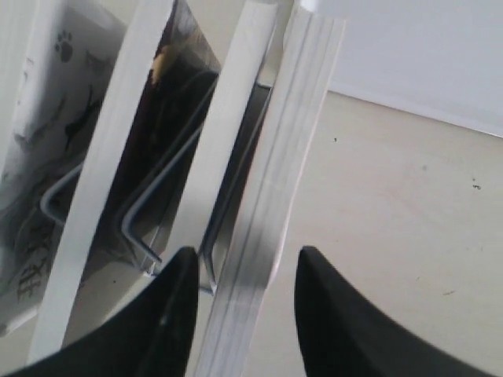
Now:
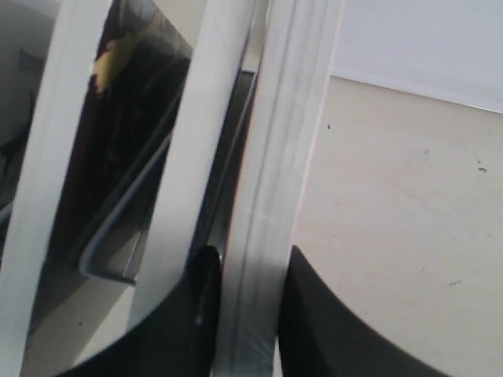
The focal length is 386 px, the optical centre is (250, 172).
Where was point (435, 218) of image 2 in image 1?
[432, 230]
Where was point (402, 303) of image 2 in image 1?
[397, 309]
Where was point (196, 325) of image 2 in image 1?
on the gripper
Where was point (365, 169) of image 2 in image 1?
[367, 180]
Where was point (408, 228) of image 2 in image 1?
[405, 238]
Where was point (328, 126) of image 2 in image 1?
[335, 139]
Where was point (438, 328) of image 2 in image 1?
[431, 336]
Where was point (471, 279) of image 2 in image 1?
[464, 290]
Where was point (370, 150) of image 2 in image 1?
[373, 163]
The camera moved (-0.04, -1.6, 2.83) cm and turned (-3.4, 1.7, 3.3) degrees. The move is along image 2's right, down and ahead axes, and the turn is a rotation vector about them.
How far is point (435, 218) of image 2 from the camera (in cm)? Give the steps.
Same point in image 1: (432, 230)
Lens distortion: small
Corrected for the turn = (432, 230) rotated by (3.4, -1.7, -3.3) degrees = (419, 196)
Shift in y = 196 − 218 = -22 px
Pixels from centre = 196 − 172 = 24 px
Depth = (focal length × move down − pixels from centre × move ahead) / shift = (386 × (-1.6) − 24 × 2.83) / (-22) = (-617.6 − 67.92) / (-22) = -685.52 / (-22) = 31.2 cm
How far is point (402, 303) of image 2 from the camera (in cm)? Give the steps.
Same point in image 1: (397, 309)
Lens distortion: small
Corrected for the turn = (397, 309) rotated by (3.4, -1.7, -3.3) degrees = (388, 274)
Shift in y = 274 − 303 = -29 px
Pixels from centre = 274 − 172 = 102 px
Depth = (focal length × move down − pixels from centre × move ahead) / shift = (386 × (-1.6) − 102 × 2.83) / (-29) = (-617.6 − 288.66) / (-29) = -906.26 / (-29) = 31.3 cm
